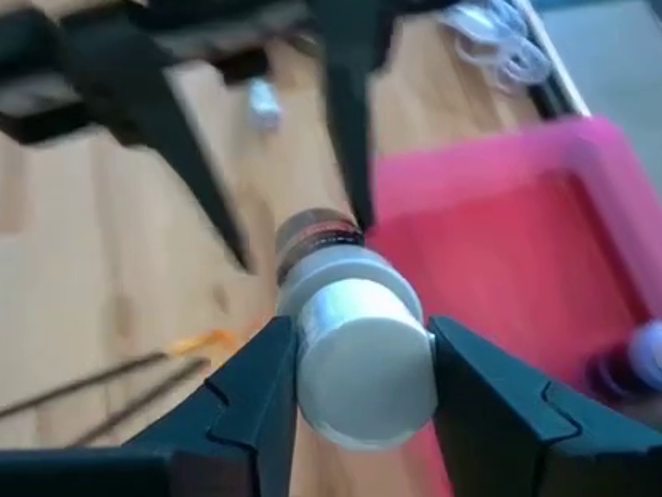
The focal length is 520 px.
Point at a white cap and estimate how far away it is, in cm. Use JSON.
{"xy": [366, 385], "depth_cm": 8.9}
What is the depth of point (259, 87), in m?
0.416
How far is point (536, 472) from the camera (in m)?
0.066
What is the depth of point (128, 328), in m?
0.350
